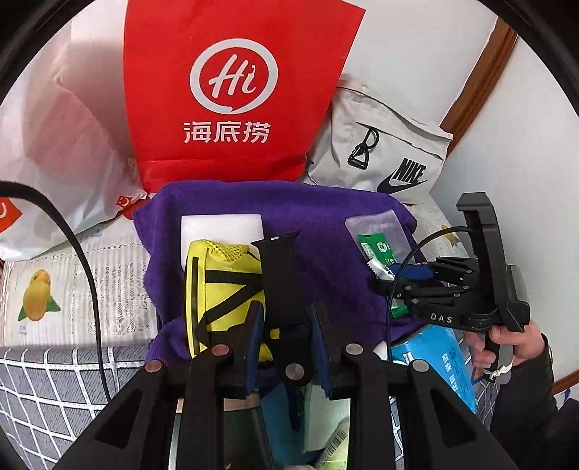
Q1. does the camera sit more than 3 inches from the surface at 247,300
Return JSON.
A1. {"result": true}

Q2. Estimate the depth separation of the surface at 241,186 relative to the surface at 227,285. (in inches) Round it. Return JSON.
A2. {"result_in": 3}

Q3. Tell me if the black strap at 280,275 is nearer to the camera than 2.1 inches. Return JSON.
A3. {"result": false}

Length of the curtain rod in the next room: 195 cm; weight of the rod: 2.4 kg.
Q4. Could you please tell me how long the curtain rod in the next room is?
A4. The curtain rod in the next room is 195 cm long.

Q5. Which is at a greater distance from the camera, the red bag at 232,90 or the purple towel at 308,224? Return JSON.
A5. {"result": "purple towel"}

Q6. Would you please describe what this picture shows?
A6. A black gripper reaches over a purple cloth with a yellow and black item and a green packet on it, surrounded by bags including a large red one, while a hand holds a black device at the right.

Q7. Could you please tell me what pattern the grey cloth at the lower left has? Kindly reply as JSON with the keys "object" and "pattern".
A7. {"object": "grey cloth", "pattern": "grid of dark lines"}

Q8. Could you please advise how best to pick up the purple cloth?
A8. Please move the items lying on it aside first, then pinch a loose edge and lift it gently.

